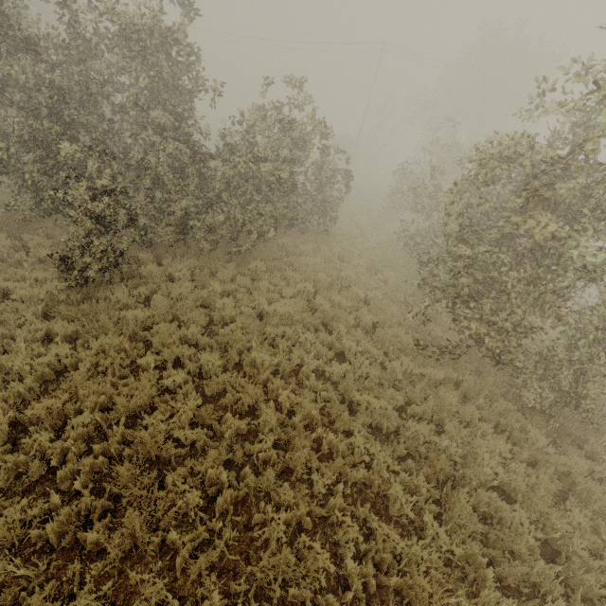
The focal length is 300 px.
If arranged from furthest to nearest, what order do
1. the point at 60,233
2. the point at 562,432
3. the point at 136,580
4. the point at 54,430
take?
the point at 60,233
the point at 562,432
the point at 54,430
the point at 136,580

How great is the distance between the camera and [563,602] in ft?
13.8

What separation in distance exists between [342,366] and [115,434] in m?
4.39

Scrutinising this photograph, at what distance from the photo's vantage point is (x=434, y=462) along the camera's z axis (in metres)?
5.34

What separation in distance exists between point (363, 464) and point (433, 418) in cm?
226

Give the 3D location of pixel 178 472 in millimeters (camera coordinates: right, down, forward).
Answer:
(-1880, 2566, 4574)

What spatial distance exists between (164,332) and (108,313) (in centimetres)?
158

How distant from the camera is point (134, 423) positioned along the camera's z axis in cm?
535

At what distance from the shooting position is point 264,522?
4.49 metres

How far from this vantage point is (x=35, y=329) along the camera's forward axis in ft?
21.1

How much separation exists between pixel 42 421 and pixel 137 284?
432 centimetres

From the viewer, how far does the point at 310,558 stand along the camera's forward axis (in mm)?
4016

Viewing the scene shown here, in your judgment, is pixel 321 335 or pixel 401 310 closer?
pixel 321 335

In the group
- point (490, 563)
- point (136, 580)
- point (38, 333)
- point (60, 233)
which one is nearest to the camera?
point (136, 580)

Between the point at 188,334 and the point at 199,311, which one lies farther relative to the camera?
the point at 199,311

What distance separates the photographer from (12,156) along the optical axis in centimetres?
743

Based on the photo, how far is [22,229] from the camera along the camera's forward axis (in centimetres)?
907

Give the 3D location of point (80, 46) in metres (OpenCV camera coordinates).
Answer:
(-5.72, -6.60, 7.80)

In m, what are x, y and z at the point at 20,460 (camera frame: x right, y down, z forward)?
(-4.03, 2.25, 4.32)

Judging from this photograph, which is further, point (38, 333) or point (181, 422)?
point (38, 333)

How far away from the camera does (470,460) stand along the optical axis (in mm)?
5672

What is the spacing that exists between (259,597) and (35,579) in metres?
2.65

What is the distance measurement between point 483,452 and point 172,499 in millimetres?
5367
